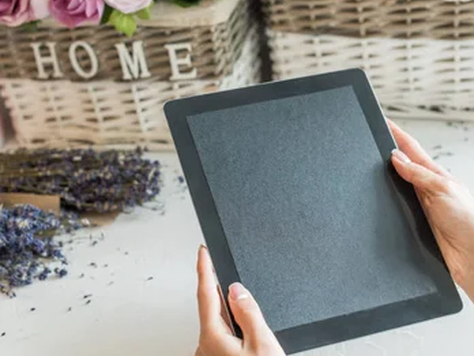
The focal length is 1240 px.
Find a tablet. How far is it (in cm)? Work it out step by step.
Location: (309, 209)
Opposite edges: (217, 94), (405, 323)
Apparent size = √((405 − 217)² + (323 − 94)²) = 296 px
Actual size ≈ 25.4 cm
Distance = focal length × actual size ÷ apparent size = 1240 × 25.4 ÷ 296 = 106.4 cm
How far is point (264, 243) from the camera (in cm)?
104.1
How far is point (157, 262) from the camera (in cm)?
118.8
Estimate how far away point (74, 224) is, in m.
1.232
